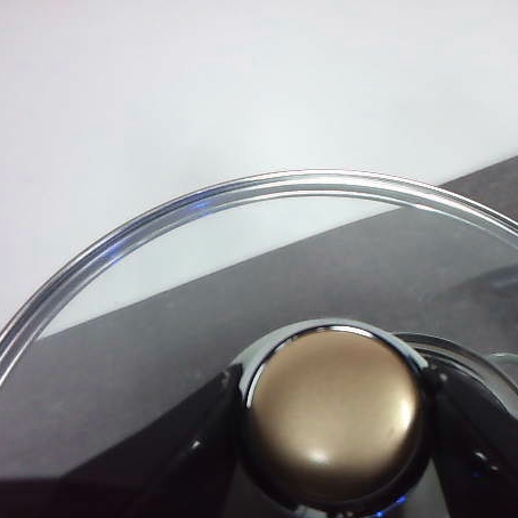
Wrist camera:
Suppose both were swapped for identical balls at the same spots. Which ball would appear larger, the lid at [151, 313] or the round knob? -> the round knob
Seen through the back of a slide of this image, which side holds the lid, left or right? -> right
A shout from the camera bounces off each object. Which of the round knob or the lid sends its echo back quicker? -> the round knob
Suppose a calibration error shifted a marker from the lid to the round knob. In which direction is the shift, right or left? -> right
